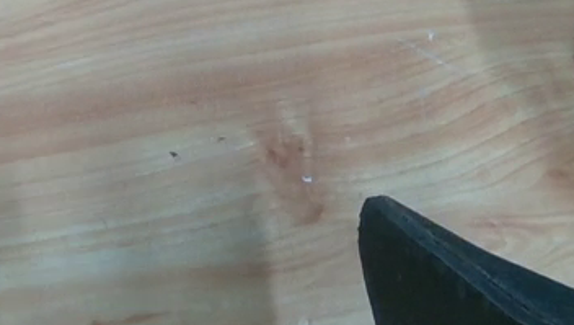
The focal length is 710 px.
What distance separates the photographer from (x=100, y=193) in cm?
19.1

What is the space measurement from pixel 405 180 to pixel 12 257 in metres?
0.111

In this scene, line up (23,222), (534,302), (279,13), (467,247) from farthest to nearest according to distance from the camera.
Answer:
(279,13), (23,222), (467,247), (534,302)

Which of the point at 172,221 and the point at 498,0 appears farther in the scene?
the point at 498,0

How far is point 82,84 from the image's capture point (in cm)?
19.7

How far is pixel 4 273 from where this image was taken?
0.181 metres

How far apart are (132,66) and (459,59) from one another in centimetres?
9.7

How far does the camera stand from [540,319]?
9.2cm

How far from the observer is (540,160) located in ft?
0.711

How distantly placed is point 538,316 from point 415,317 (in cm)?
3.5

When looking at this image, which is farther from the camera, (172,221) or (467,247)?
(172,221)

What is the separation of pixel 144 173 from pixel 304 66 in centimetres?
5.7

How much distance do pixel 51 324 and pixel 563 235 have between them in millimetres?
142

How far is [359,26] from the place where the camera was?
217mm

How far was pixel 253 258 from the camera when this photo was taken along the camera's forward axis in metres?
0.194

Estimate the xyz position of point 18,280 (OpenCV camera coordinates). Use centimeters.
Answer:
(-7.2, 3.2, 18.1)

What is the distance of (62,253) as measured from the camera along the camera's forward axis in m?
0.185

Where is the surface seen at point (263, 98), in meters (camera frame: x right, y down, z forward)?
(-0.008, -0.019, 0.206)

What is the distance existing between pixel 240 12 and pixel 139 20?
3.1 cm

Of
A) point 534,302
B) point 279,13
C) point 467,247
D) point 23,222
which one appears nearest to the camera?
point 534,302

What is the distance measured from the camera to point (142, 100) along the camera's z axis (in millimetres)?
199

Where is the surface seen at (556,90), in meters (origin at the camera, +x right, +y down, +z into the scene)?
(0.078, -0.022, 0.223)

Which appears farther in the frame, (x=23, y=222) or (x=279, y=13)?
(x=279, y=13)
